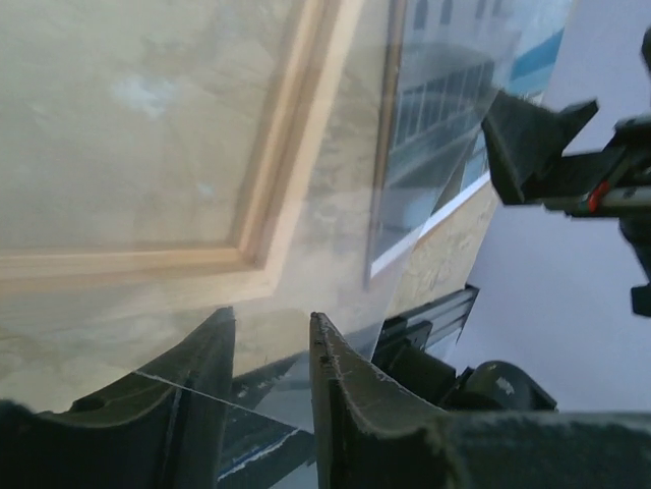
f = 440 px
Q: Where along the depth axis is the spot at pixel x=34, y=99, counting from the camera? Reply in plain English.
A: The range from the camera to the spot at pixel x=34, y=99 is 0.117 metres.
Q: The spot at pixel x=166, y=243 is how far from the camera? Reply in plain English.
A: Looking through the camera, the spot at pixel x=166, y=243 is about 0.172 metres away.
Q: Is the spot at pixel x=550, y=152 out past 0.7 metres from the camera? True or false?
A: False.
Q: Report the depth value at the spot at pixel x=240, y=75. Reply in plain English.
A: The spot at pixel x=240, y=75 has a depth from the camera of 0.173 metres.
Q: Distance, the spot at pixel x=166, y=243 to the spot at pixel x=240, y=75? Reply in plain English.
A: The segment joining the spot at pixel x=166, y=243 and the spot at pixel x=240, y=75 has a length of 0.074 metres.
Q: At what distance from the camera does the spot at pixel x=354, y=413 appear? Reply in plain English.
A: The camera depth at the spot at pixel x=354, y=413 is 0.064 metres.
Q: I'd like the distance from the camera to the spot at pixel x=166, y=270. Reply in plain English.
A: The depth of the spot at pixel x=166, y=270 is 0.164 metres.
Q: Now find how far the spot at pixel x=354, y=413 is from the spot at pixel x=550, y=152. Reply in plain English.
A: Measured in 3D, the distance from the spot at pixel x=550, y=152 to the spot at pixel x=354, y=413 is 0.284 metres.
